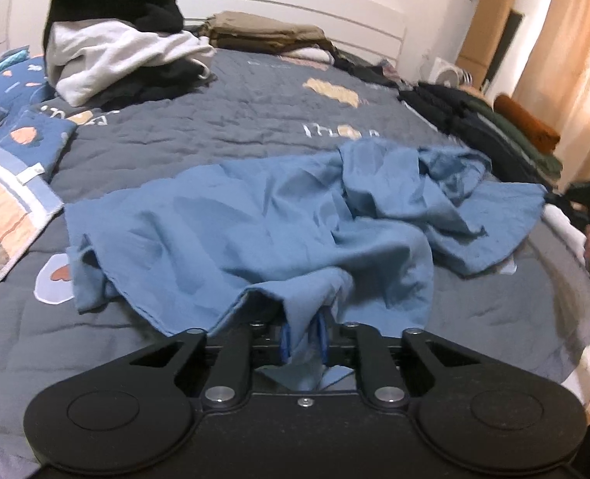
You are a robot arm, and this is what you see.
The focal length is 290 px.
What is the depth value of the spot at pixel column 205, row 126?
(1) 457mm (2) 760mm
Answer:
(1)
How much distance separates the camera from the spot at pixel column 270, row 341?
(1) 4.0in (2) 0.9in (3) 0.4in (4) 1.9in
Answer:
(1)
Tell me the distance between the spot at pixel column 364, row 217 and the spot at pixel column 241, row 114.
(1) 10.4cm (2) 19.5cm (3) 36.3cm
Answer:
(3)
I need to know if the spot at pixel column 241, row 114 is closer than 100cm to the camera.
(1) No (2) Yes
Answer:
(2)
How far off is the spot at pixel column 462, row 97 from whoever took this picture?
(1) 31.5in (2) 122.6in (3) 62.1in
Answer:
(1)
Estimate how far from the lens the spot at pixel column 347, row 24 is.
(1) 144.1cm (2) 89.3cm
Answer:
(1)
